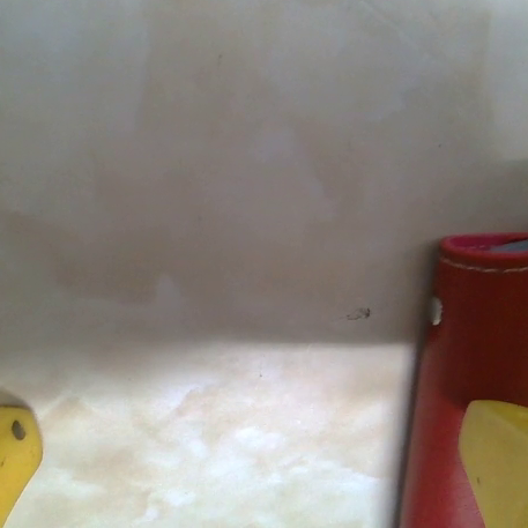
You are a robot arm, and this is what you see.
the wallet at x=520, y=332 along-axis offset from the jaw tips	0.7 cm
Cam view up-or-down from the tool axis for the wallet at x=520, y=332	Up
lateral correction for the wallet at x=520, y=332	Right
